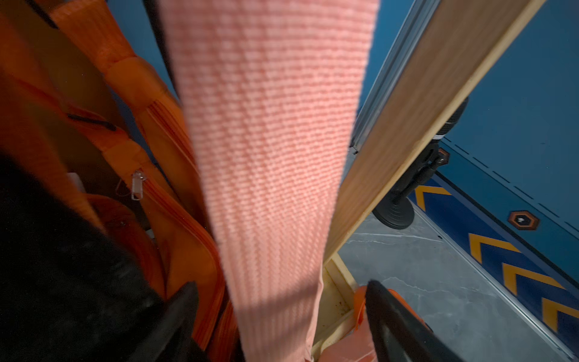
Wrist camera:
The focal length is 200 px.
Tell me the distance between the camera and the surface at (389, 296). Tell me briefly.
8.1 cm.
Not the pixel distance, the real one: how far is the surface at (389, 296) from the surface at (514, 276)? Tell me briefly.
Estimated: 66.2 cm.
From where this photo was taken, how far away is the surface at (512, 220)? Tell me briefly.
Roughly 44.8 cm.
Where along the depth axis is the surface at (167, 350), counting from the camera? Answer in a sentence.
It's about 6.7 cm away.
